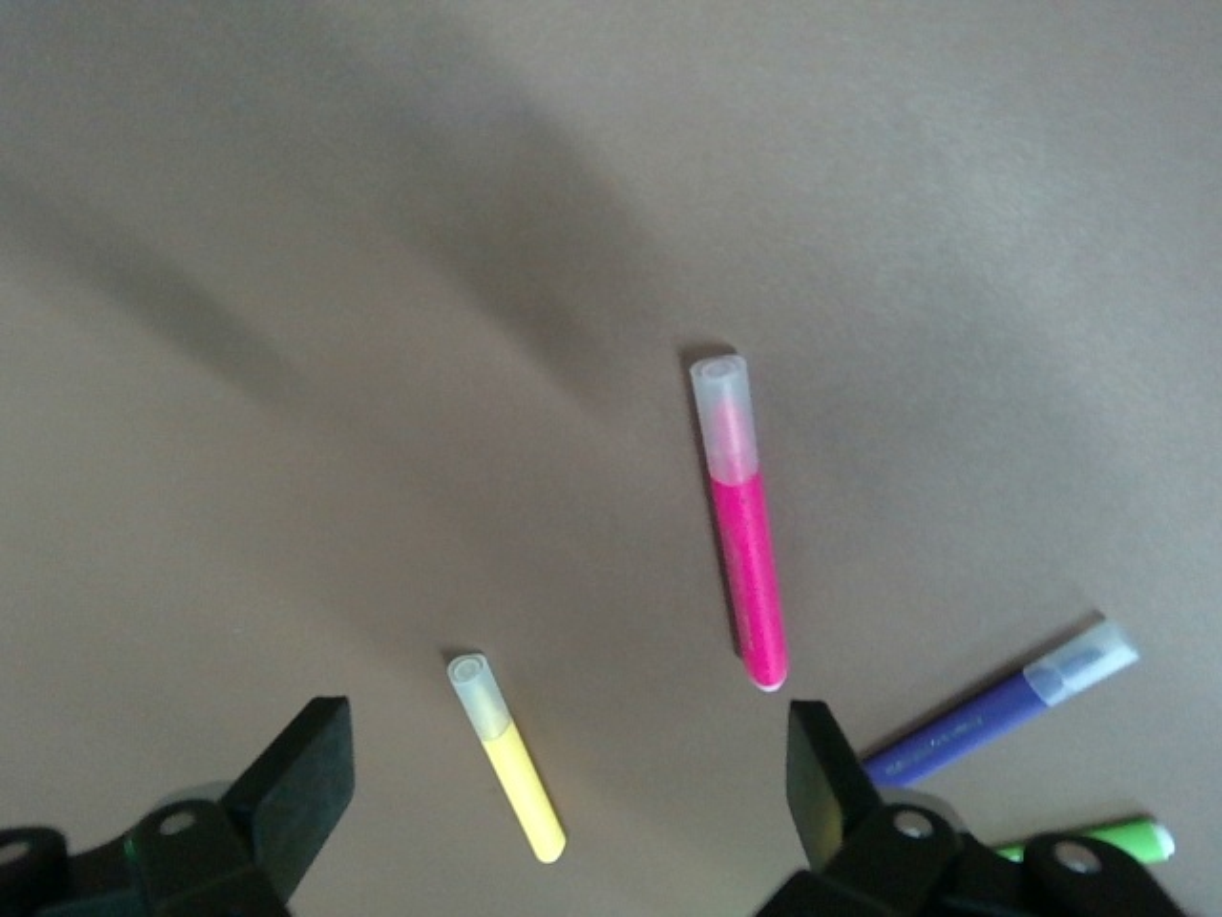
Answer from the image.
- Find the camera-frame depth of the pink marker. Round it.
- about 23 cm
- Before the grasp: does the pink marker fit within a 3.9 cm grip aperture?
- yes
